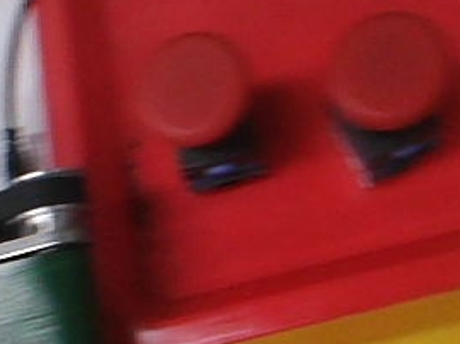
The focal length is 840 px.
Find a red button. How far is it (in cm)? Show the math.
Pixel: (392, 67)
Edge pixels: (331, 71), (450, 71)
Apparent span = 450 - 331 = 119 px
Actual span: about 3.6 cm
Depth = focal length * actual span / apparent span = 840 * 3.6 / 119 = 25.4 cm
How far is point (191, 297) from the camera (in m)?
0.324
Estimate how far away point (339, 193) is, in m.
0.331
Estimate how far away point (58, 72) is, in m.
0.329
